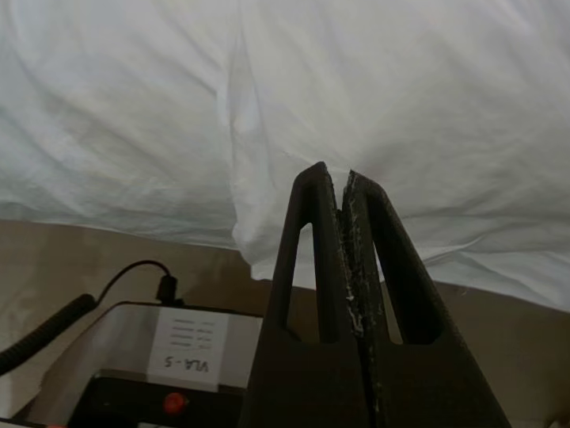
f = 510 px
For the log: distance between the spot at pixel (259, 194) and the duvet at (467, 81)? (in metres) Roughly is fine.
0.18
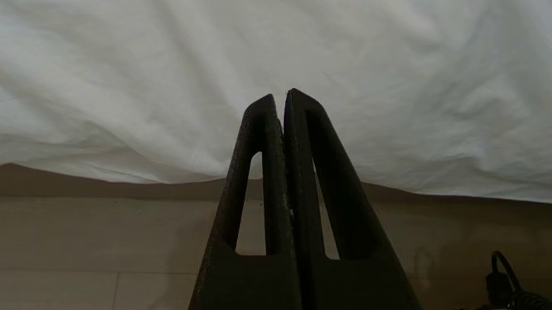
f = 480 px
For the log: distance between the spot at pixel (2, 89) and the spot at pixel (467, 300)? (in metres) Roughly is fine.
0.72
